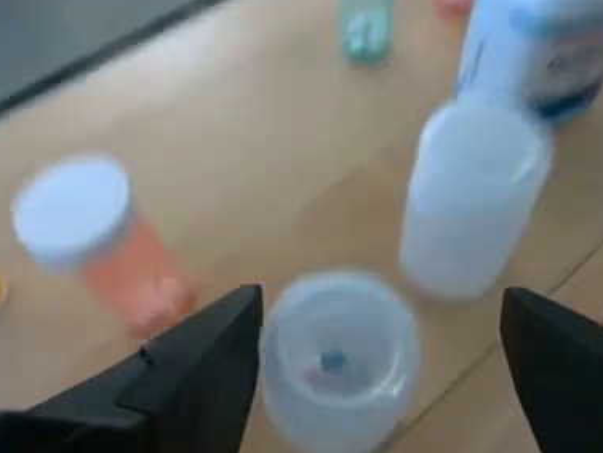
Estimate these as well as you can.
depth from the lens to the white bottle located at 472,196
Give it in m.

Roughly 0.120 metres.

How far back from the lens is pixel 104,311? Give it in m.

Roughly 0.177 metres.

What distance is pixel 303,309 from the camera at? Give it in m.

Roughly 0.109 metres.

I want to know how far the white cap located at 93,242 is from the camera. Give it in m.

Roughly 0.119 metres.

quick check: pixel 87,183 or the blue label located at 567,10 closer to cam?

Pixel 87,183.

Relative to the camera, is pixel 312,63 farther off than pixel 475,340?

Yes.

